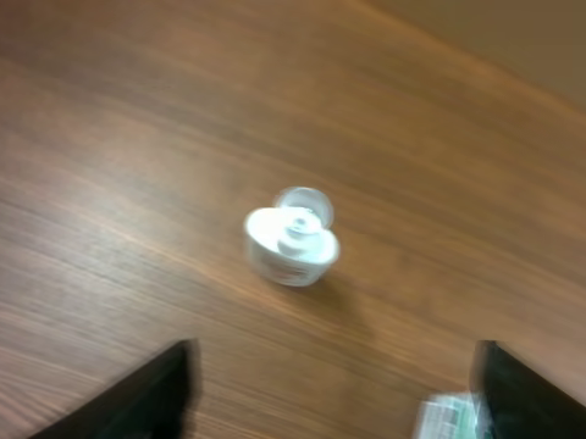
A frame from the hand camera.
> Would the tool's pointing direction hit within 30 mm of the small bottle at (293, 249)? Return a boolean.
false
> How far is it, along the gripper's heading, from the fingertips to the small bottle at (293, 249), in mm?
About 146 mm, forward only.
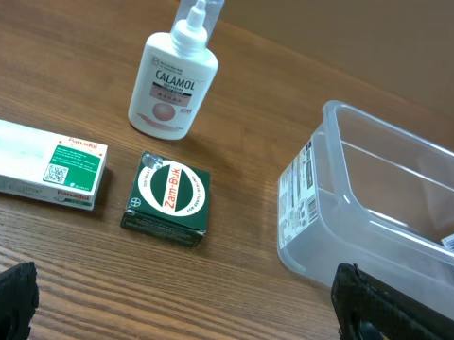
> How far is it, along the gripper's heading, from the fingertips to the container at (380, 193), in mm?
About 211 mm, forward only.
